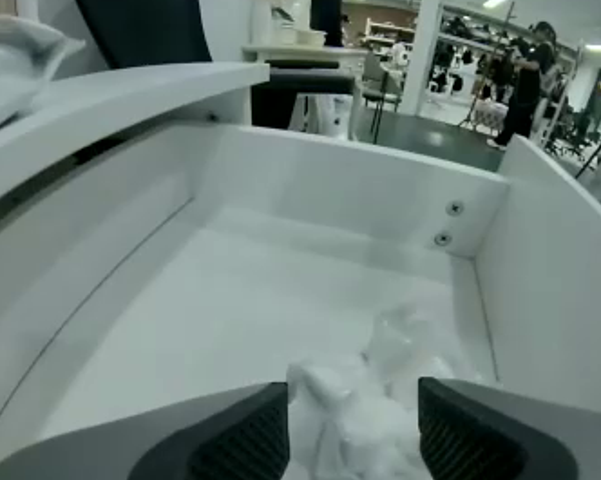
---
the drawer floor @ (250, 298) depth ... 18 centimetres
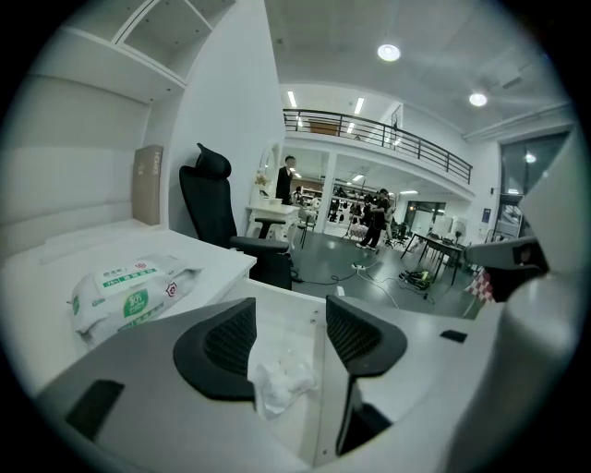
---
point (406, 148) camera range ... 303 centimetres
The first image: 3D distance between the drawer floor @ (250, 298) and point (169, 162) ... 14 centimetres
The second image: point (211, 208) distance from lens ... 71 centimetres
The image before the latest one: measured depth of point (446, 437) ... 7 centimetres
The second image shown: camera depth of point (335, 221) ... 408 centimetres
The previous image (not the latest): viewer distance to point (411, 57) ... 282 centimetres
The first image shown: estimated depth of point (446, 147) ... 241 centimetres
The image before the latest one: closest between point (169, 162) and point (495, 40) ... point (169, 162)
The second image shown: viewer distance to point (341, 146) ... 326 centimetres
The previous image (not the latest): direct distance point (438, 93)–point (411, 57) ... 68 centimetres
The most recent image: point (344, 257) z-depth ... 253 centimetres
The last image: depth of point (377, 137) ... 311 centimetres
